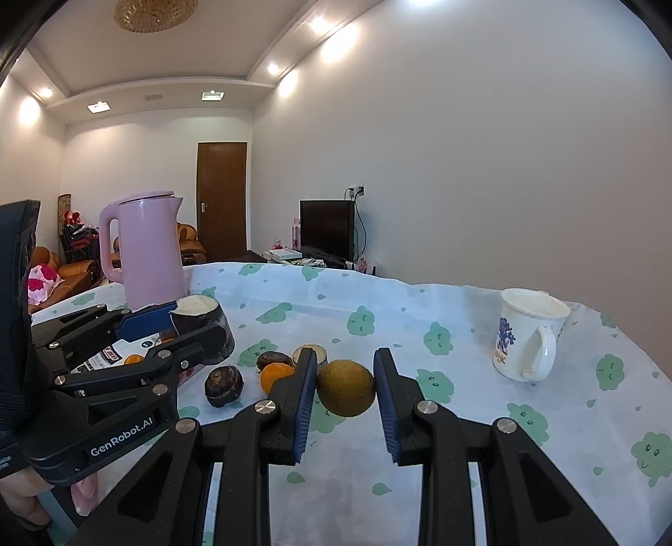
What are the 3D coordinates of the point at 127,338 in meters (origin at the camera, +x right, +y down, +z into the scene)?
(-0.138, 0.040, 0.132)

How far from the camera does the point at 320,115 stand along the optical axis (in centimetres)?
226.7

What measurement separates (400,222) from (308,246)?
1.004 meters

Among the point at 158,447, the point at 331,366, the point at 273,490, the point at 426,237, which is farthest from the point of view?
the point at 426,237

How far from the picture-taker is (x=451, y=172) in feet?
4.215

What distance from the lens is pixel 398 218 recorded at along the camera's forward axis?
1.653m

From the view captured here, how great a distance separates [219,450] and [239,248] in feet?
15.272

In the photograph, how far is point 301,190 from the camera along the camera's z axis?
2692 millimetres

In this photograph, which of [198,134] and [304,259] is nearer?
[304,259]

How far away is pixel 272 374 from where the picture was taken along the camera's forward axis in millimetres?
239

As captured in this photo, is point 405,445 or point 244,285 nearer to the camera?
point 405,445

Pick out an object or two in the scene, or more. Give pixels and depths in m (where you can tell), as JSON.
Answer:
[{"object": "cut slice", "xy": [322, 353]}, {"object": "table", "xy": [571, 440]}, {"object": "round brownish-green fruit", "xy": [347, 388], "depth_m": 0.105}]

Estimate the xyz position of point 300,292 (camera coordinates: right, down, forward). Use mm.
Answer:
(-64, 34, 470)

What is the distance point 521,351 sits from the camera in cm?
24.5

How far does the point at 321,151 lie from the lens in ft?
7.566

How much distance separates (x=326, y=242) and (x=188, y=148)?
3289 mm

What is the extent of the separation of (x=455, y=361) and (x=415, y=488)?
0.199m

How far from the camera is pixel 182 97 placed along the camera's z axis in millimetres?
2948
